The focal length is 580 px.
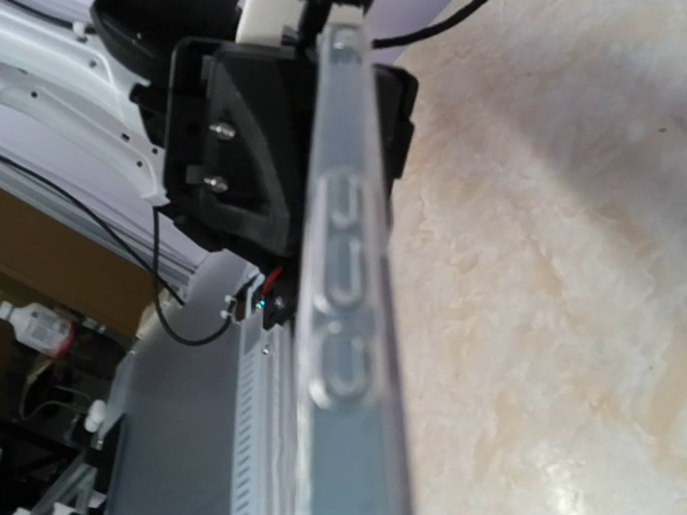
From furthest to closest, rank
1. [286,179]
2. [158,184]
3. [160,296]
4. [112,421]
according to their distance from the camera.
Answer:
[160,296], [112,421], [158,184], [286,179]

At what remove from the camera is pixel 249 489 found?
44.3 centimetres

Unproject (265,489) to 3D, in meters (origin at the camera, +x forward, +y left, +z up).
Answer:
(0.425, 0.060, -0.176)

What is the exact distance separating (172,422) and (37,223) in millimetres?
1199

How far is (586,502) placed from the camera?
230 mm

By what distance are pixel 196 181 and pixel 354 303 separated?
0.183 metres

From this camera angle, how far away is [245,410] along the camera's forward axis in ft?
1.691

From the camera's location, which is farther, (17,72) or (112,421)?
(112,421)

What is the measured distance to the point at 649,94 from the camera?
32.0cm

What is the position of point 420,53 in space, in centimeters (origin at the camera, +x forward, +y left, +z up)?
(63.0, -8.6, 22.8)

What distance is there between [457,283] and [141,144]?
295mm

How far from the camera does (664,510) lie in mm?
201

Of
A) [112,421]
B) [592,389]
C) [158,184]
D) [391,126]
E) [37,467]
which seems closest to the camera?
[391,126]

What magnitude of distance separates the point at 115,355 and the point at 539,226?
34.03 inches

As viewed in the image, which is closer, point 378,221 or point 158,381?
point 378,221

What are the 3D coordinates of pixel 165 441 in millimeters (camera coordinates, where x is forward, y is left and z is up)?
(636, 204, -210)

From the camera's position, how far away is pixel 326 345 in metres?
0.060

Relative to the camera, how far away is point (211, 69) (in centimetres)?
19.3

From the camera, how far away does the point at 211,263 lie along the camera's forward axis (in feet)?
2.734

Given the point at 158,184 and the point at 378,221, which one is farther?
the point at 158,184

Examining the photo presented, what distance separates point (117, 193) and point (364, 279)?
79.3cm

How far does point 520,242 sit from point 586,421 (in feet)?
0.428

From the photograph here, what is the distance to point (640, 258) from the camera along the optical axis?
273 mm
